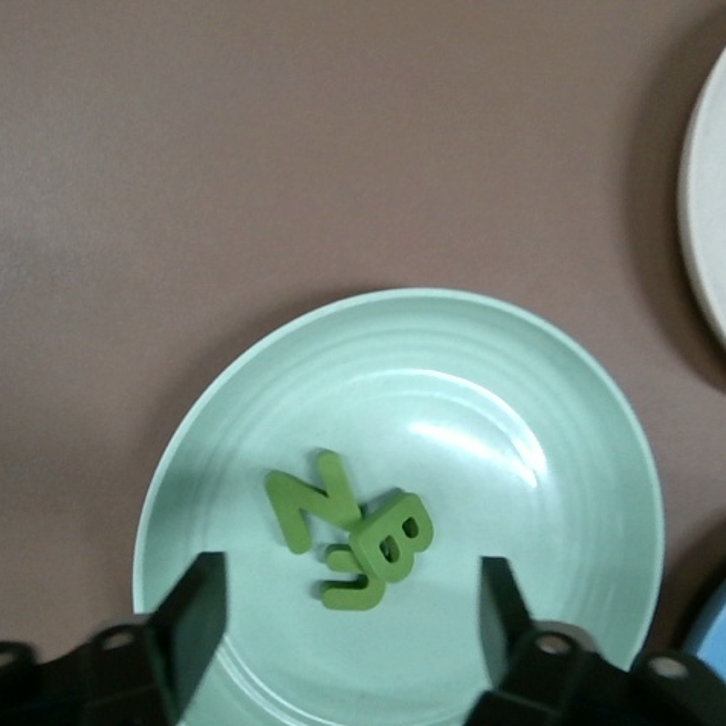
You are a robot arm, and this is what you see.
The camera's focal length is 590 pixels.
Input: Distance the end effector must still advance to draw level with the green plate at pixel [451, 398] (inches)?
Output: Roughly 2.9 inches.
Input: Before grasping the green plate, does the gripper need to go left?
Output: no
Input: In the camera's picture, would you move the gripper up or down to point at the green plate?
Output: Move up in the image.
